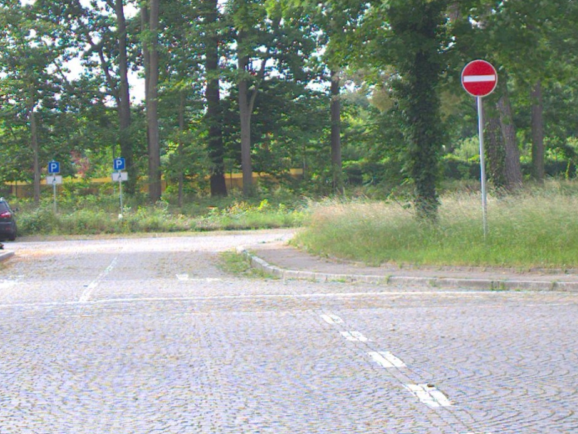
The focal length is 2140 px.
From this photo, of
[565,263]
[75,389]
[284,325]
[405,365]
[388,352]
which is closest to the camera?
[75,389]

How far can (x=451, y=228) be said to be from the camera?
37.6 m

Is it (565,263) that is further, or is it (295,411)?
(565,263)

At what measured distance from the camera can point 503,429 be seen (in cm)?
1294

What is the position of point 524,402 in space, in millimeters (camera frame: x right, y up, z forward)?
(1575, -1232, 14442)

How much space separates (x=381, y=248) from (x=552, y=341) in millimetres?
19595

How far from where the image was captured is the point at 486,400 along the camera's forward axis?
47.8 feet

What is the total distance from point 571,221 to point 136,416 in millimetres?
20161

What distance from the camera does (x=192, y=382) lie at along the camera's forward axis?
1621 centimetres

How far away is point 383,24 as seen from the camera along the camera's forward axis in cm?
4112

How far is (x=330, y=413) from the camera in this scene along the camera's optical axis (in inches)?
550

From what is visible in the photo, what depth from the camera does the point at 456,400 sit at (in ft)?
48.3

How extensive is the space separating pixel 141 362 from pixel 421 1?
62.3 ft

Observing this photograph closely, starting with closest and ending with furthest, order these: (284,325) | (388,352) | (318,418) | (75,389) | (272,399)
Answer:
(318,418), (272,399), (75,389), (388,352), (284,325)

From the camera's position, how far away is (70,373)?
17.3m

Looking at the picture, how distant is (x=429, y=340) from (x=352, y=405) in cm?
587

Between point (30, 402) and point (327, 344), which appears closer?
point (30, 402)

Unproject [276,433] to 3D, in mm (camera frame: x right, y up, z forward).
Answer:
(-80, -1300, 12981)

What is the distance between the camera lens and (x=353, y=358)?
18222 mm

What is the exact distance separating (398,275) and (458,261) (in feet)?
5.06

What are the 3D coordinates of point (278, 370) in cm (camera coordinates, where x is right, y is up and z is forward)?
(-9, -121, 1714)

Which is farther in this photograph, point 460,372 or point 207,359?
point 207,359

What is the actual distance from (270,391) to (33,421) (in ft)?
7.51
